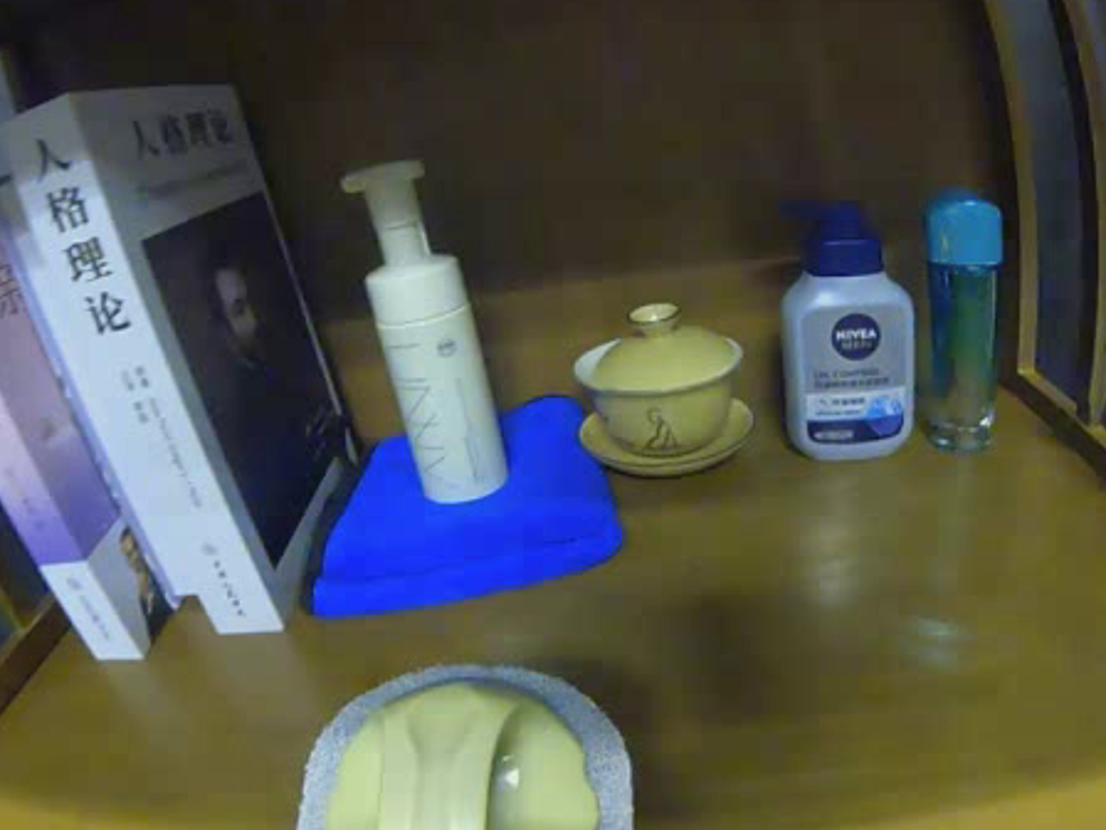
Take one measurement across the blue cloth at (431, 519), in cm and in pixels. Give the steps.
Real size ≈ 12.9 cm
Edges: (325, 549), (604, 472)
Size in the image = √((604 - 325)² + (549 - 472)²) = 289 px
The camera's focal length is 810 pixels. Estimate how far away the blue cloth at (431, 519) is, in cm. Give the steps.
Depth = focal length · real size / size in the image = 810 · 12.9 / 289 = 36.2 cm
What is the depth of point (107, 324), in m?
0.275
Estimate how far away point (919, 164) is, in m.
0.326
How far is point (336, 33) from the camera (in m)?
0.346
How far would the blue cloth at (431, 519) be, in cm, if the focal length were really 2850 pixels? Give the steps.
Depth = focal length · real size / size in the image = 2850 · 12.9 / 289 = 127.2 cm
